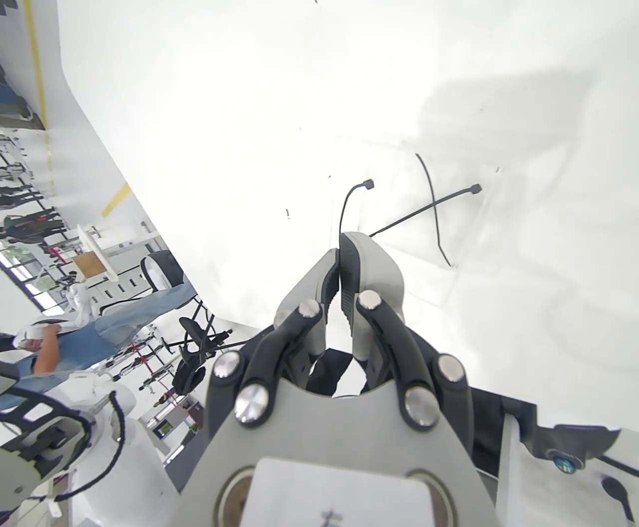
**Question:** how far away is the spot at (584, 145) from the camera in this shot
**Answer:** About 0.107 meters

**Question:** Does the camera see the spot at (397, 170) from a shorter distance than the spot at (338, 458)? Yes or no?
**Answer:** No

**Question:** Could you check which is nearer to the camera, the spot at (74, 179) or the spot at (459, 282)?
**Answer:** The spot at (459, 282)

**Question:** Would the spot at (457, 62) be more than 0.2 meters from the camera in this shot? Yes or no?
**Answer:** No

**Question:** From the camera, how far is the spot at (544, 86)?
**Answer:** About 0.106 meters

